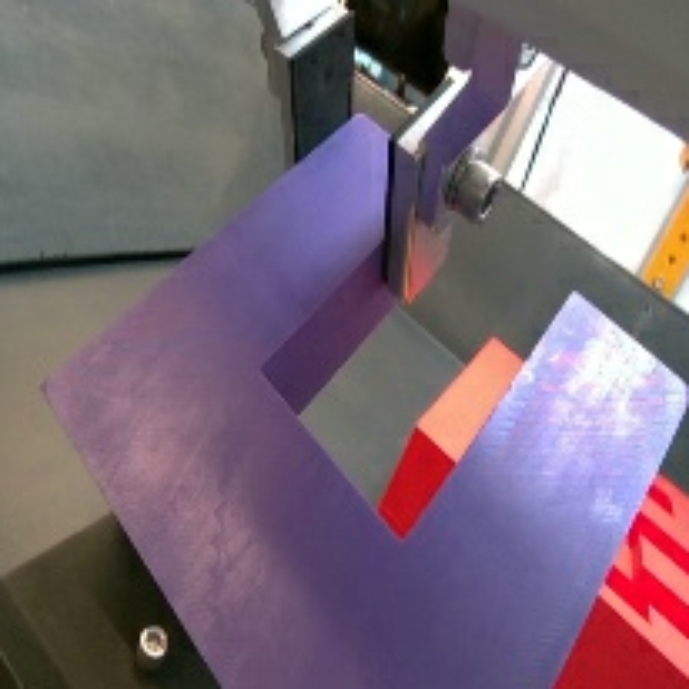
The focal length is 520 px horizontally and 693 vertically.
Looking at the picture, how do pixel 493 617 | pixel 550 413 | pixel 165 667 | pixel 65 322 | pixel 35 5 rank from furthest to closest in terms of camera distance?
pixel 35 5
pixel 65 322
pixel 165 667
pixel 550 413
pixel 493 617

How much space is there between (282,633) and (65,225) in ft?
0.90

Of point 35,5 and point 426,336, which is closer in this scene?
point 35,5

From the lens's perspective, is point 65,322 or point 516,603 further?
point 65,322

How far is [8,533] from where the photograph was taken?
191 millimetres

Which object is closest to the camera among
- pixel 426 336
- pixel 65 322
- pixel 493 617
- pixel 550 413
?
pixel 493 617

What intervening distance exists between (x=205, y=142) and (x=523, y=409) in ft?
1.25

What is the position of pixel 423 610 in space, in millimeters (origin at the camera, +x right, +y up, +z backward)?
(19, -49, -129)

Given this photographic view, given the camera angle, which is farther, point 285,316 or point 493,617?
point 285,316

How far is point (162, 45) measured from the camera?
428 mm

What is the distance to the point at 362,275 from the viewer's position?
0.18 meters

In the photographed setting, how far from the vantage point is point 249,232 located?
18.6cm

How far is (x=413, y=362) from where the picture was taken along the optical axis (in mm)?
504

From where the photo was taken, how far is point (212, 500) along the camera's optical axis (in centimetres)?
14.4

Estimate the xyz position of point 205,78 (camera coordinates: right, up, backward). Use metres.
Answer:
(-0.128, 0.184, -0.472)

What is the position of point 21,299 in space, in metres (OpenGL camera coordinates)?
(-0.179, 0.019, -0.284)

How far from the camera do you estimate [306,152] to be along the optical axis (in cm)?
21.1

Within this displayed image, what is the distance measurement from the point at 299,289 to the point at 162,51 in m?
0.34

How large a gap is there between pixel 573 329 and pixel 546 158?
53.8 centimetres

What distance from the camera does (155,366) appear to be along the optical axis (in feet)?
0.53

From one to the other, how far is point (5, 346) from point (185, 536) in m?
0.17

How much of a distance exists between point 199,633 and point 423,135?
122 millimetres

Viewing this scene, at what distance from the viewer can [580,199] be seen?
2.045 feet
